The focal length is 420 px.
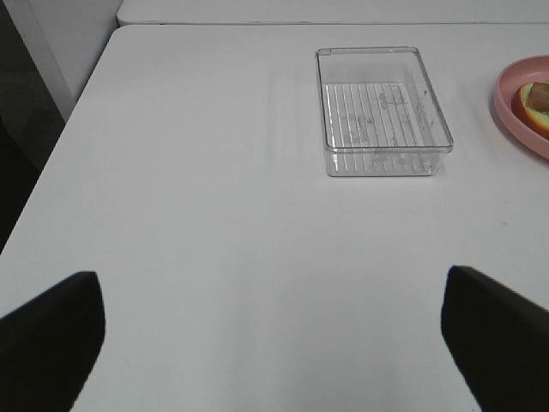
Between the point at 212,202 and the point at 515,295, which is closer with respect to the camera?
the point at 515,295

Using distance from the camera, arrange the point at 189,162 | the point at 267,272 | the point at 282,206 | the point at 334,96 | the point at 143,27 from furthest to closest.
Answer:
the point at 143,27
the point at 334,96
the point at 189,162
the point at 282,206
the point at 267,272

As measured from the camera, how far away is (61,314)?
3.85 inches

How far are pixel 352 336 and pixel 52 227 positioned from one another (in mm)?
313

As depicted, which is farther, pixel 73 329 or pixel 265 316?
pixel 265 316

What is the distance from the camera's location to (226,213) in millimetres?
445

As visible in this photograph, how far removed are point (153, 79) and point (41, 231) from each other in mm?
266

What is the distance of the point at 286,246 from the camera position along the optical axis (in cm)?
41.6

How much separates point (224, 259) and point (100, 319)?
0.29m

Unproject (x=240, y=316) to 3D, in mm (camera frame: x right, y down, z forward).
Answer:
(-28, 113, 370)

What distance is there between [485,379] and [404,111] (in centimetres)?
48.5

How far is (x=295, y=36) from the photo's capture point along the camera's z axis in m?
0.67

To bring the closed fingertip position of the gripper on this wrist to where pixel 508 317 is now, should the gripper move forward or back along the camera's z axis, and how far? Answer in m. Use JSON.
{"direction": "back", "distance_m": 0.028}

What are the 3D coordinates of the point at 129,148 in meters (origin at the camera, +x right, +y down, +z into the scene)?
(-0.172, -0.047, 0.509)

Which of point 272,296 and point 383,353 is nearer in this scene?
point 383,353

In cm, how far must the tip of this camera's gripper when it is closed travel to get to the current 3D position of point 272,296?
27.0

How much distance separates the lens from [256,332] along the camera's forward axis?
1.185 feet

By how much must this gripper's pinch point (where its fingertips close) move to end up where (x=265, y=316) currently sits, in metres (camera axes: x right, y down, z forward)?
(-0.006, 0.081, 0.249)

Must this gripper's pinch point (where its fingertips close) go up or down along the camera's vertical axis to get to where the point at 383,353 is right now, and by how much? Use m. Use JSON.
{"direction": "down", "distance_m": 0.104}

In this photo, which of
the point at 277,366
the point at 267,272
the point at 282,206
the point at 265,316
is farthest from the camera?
the point at 282,206

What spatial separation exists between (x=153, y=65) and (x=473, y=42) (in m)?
0.48

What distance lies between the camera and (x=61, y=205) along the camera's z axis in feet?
1.49

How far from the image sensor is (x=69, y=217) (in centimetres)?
44.4

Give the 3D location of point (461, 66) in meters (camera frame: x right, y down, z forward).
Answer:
(0.270, -0.172, 0.610)

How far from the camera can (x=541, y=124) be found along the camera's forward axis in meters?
0.49

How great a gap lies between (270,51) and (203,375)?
468 mm

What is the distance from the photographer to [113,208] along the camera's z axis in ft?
1.48
